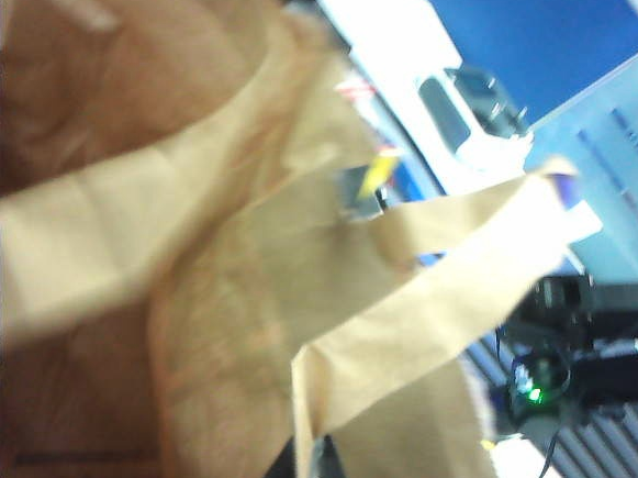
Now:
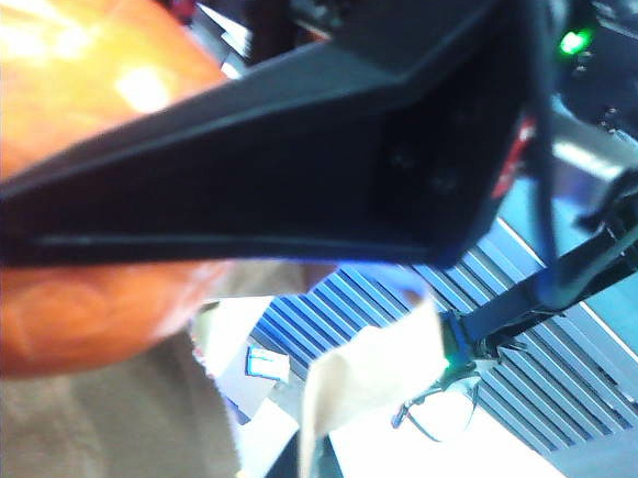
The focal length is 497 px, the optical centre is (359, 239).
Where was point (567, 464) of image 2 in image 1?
out of view
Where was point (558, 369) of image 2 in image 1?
[619, 439]
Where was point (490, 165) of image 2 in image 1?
moved
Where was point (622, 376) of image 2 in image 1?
out of view
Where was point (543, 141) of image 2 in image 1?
moved
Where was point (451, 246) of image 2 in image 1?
moved
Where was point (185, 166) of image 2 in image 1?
moved
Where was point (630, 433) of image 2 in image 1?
out of view
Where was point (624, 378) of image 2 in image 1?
out of view
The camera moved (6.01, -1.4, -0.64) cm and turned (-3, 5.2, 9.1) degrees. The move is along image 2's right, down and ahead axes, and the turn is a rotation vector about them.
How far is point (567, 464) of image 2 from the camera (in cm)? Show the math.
In image 1: out of view, so can't triangulate
Depth by eye ≈ 135.3 cm
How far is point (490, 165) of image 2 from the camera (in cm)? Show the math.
In image 1: it moved, so can't triangulate
Depth by eye ≈ 9.8 cm
